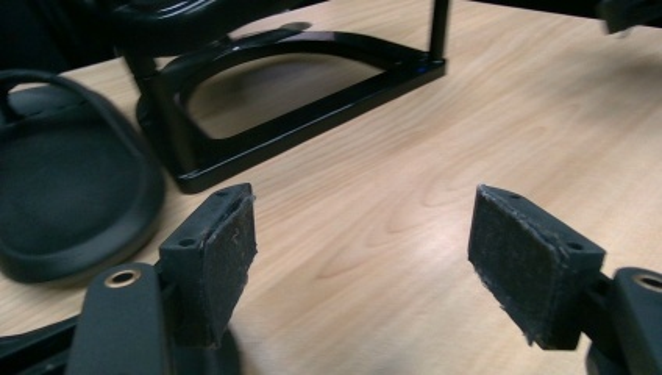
1. From this vantage point, how far off is the rack located at (297, 117) (metres)? Round it.
~0.26 meters
2. Next: depth of pixel (370, 72) minus depth of pixel (102, 147). Answer in metres. Round it.
~0.11 meters
3. Report the depth value at pixel (320, 61). Answer in metres. Round it.
~0.38 meters
4. Compare the depth of pixel (169, 302) and pixel (609, 272); which is closer to the camera?
pixel (169, 302)
5. distance from camera to pixel (185, 169) (metres)? Round it.
~0.22 meters
6. What depth would a depth sensor at the camera report for pixel (570, 194) (metres)? Round it.
~0.20 meters
